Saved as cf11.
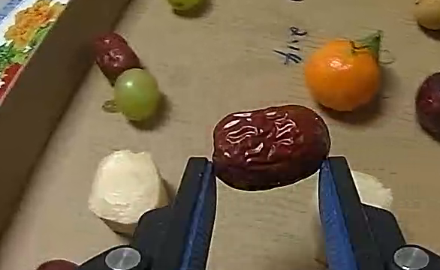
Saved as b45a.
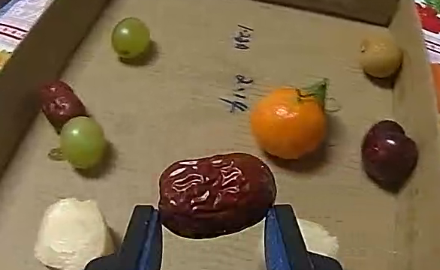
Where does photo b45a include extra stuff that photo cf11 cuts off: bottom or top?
top
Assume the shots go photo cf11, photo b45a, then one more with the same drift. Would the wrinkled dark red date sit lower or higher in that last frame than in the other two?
lower
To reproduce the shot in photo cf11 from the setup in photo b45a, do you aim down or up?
down
